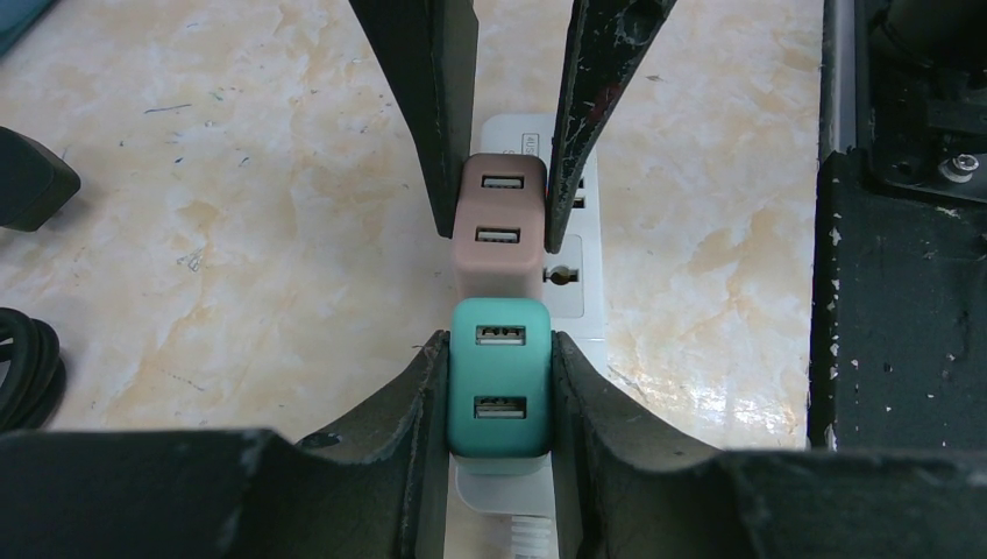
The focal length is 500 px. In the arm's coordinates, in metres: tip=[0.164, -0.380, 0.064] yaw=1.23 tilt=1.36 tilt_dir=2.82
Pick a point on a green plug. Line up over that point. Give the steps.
Green plug: pixel (497, 402)
Where the gripper would land: (501, 344)
Error right in the image ≈ 0.000 m
Error up in the image ≈ -0.022 m
Image right, in the arm's axes = (cos(yaw), sin(yaw)) = (cos(1.23), sin(1.23)) = (0.334, 0.942)
Image up, in the arm's axes = (-sin(yaw), cos(yaw)) = (-0.942, 0.334)
Move = error right · image right + error up · image up = 0.000 · (0.334, 0.942) + (-0.022) · (-0.942, 0.334) = (0.021, -0.007) m
Target = tip + move = (0.164, -0.380) + (0.021, -0.007) = (0.185, -0.387) m
Length of the move = √(0.021² + (-0.007)²) = 0.022 m
Lined up before moving (within 0.02 m)? 0.022 ≥ 0.02, so no
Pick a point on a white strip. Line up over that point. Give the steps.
White strip: pixel (577, 297)
Where the gripper would land: (501, 344)
Error right in the image ≈ 0.028 m
Error up in the image ≈ 0.035 m
Image right, in the arm's axes = (cos(yaw), sin(yaw)) = (cos(1.23), sin(1.23)) = (0.334, 0.942)
Image up, in the arm's axes = (-sin(yaw), cos(yaw)) = (-0.942, 0.334)
Move = error right · image right + error up · image up = 0.028 · (0.334, 0.942) + 0.035 · (-0.942, 0.334) = (-0.024, 0.038) m
Target = tip + move = (0.164, -0.380) + (-0.024, 0.038) = (0.140, -0.342) m
Length of the move = √((-0.024)² + 0.038²) = 0.045 m
Lined up before moving (within 0.02 m)? 0.045 ≥ 0.02, so no
